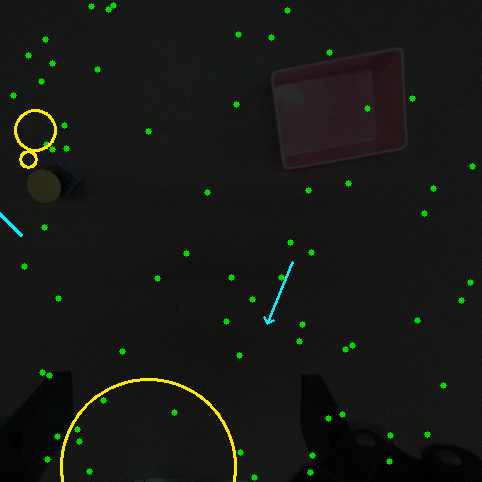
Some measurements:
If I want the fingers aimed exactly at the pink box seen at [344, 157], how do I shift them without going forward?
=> right 16.4 cm / up 12.5 cm
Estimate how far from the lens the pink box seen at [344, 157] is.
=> 45.4 cm
